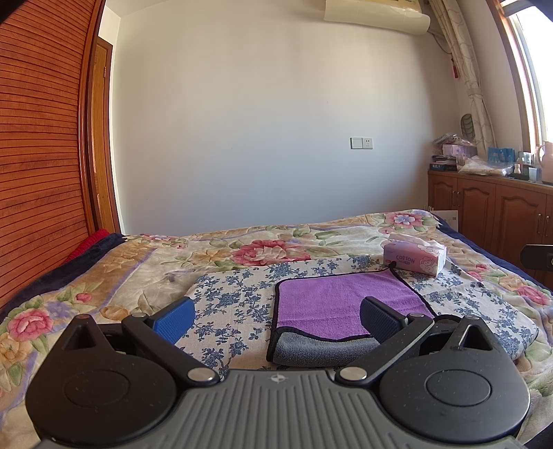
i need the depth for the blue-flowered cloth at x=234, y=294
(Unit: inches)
22.6 in
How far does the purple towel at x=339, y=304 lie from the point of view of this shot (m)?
0.485 m
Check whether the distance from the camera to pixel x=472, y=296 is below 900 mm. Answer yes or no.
yes
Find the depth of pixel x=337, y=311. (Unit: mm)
456 mm
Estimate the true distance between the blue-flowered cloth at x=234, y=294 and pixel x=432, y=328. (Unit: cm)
52.5 cm
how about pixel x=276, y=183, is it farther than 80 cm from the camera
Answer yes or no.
yes
